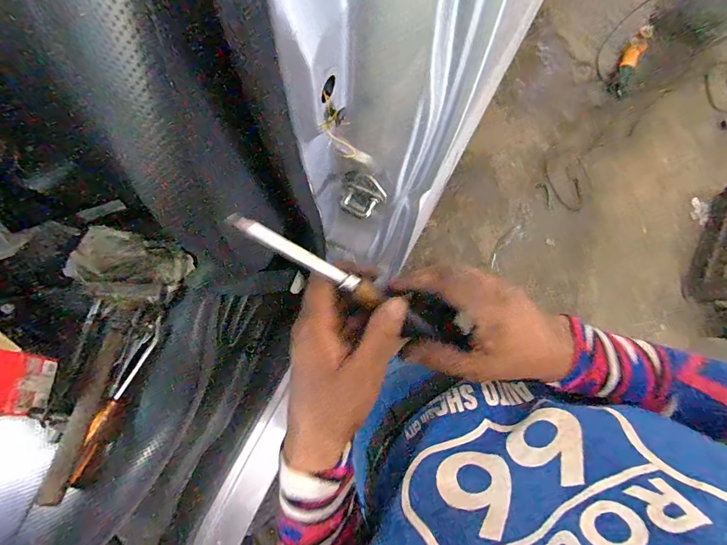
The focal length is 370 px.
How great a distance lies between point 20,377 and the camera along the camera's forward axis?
0.44 metres

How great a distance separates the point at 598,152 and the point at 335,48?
1.71m

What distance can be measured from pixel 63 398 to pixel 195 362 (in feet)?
0.50

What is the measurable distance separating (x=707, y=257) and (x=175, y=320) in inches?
67.28

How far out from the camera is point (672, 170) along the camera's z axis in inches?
59.82

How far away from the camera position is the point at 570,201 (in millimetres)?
1552

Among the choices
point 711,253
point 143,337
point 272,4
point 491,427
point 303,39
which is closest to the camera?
point 272,4

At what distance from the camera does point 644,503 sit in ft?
0.63

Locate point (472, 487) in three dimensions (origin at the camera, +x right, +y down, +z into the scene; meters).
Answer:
(0.078, 0.153, 0.265)

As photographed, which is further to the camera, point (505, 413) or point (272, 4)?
point (505, 413)

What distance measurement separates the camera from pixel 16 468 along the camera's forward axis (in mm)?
655

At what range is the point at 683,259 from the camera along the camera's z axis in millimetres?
1395

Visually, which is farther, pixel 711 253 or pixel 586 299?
pixel 586 299

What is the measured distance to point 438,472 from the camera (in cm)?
28.6

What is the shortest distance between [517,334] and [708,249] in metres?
1.54

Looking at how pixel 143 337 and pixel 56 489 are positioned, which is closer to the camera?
pixel 56 489

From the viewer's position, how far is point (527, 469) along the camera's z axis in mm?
254

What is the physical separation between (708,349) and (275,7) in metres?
1.81

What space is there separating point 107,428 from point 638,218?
1821 mm

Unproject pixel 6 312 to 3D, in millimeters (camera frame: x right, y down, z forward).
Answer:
(-445, 50, 463)

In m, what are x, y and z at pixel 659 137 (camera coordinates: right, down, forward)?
(1.229, -0.561, 1.540)

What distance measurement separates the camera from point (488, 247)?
1.51 metres

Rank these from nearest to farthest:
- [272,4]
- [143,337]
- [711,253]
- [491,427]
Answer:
[272,4] → [491,427] → [143,337] → [711,253]
